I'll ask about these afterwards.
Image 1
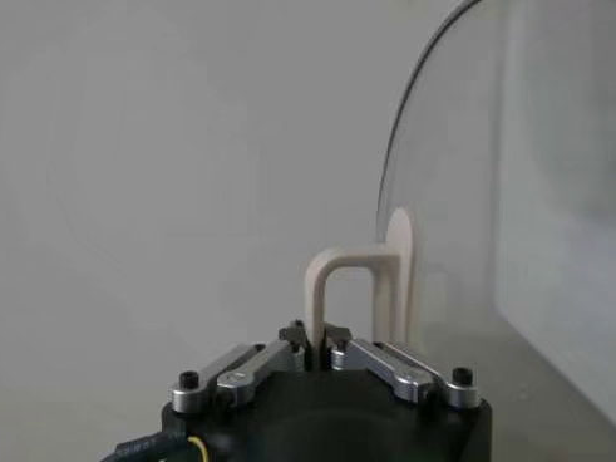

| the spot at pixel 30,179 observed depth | 25.5 inches |
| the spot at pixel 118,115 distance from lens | 24.4 inches |
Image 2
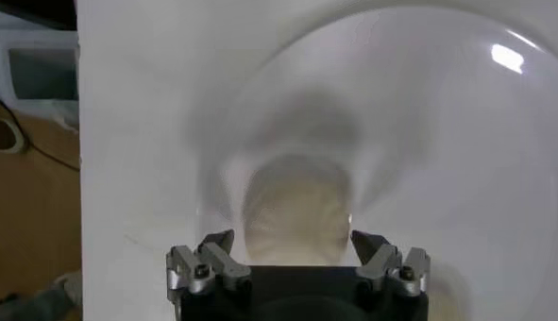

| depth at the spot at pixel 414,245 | 9.5 inches |
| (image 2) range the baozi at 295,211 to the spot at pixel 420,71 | 5.5 inches |
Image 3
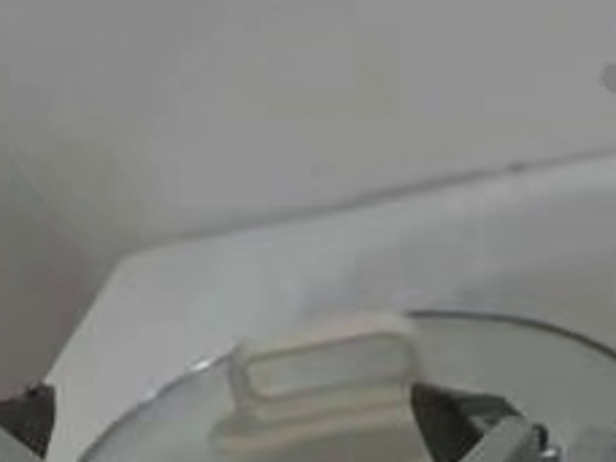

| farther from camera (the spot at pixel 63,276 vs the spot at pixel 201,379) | the spot at pixel 63,276 |
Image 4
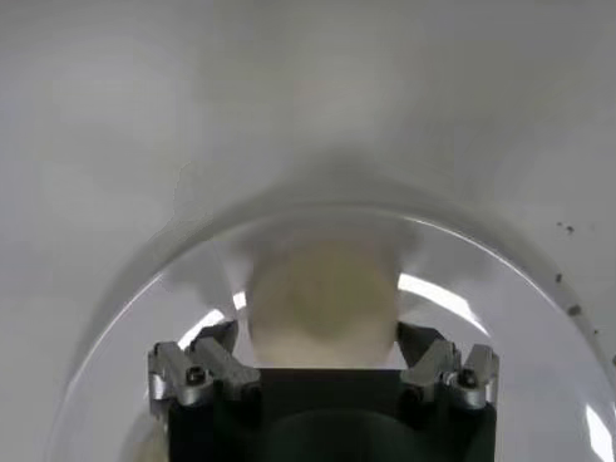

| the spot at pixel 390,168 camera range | 9.6 inches |
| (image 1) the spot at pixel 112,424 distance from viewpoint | 29.2 inches |
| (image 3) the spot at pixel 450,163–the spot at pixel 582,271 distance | 9.0 inches |
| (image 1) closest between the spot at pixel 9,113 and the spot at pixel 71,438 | the spot at pixel 9,113 |
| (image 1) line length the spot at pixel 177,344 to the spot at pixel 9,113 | 18.0 inches |
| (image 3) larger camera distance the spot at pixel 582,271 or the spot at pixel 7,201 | the spot at pixel 7,201 |
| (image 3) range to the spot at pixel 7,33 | 29.7 inches |
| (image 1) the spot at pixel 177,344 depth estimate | 27.6 inches |
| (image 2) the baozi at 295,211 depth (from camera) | 9.5 inches |
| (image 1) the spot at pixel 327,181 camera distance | 24.7 inches |
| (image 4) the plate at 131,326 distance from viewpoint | 8.8 inches |
